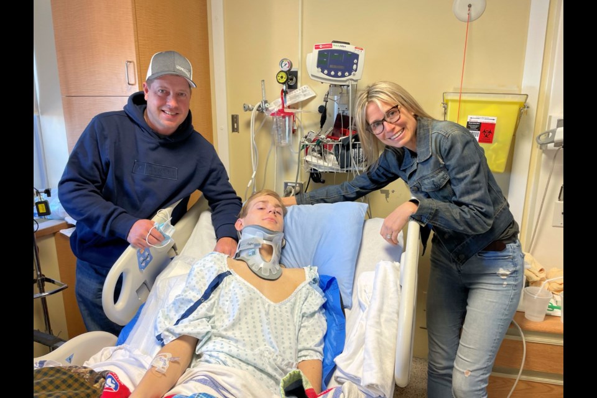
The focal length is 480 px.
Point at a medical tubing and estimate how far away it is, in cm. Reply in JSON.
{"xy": [543, 200], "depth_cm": 228.8}
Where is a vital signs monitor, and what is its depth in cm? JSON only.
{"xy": [336, 63], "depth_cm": 217.0}
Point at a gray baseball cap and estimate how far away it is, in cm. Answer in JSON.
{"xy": [170, 66], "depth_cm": 182.0}
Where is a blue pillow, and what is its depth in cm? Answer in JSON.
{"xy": [325, 240], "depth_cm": 196.4}
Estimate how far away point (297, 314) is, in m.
1.69
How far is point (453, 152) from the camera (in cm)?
160.2
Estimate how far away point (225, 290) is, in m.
1.66
